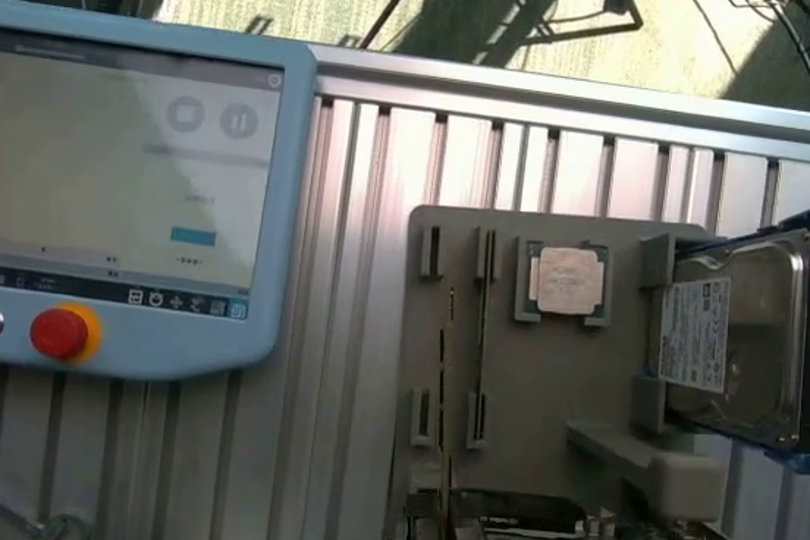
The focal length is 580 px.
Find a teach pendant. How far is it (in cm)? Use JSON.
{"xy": [93, 185], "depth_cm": 36.4}
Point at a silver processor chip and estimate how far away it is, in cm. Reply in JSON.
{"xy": [567, 282], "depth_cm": 38.4}
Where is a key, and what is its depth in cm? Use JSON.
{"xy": [37, 530], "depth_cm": 38.8}
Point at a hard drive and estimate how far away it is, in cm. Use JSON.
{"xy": [741, 338], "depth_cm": 29.1}
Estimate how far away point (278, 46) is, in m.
0.36
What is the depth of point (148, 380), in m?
0.36
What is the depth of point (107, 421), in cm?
39.3
